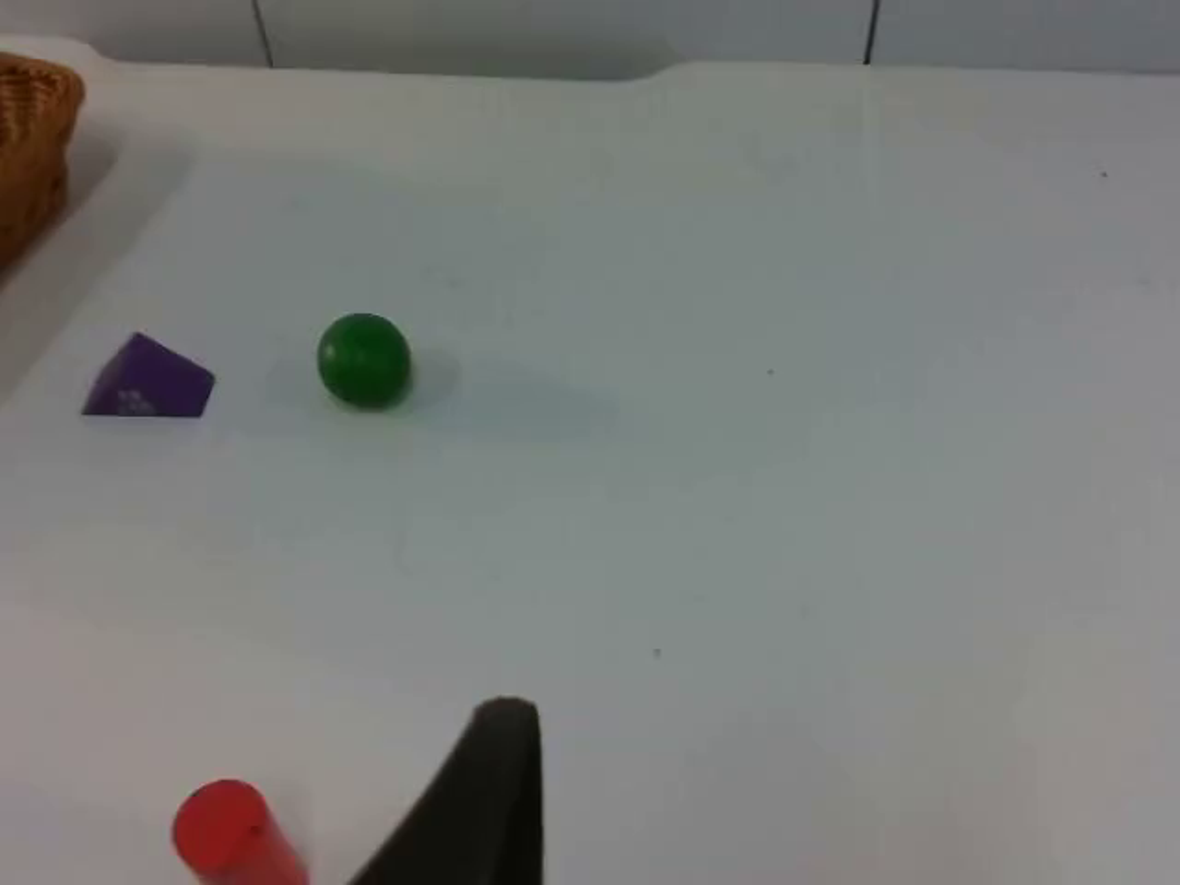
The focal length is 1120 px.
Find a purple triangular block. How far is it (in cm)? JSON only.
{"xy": [150, 378], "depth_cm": 52.8}
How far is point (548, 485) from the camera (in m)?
0.505
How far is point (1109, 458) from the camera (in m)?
0.505
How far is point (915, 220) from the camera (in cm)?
62.0
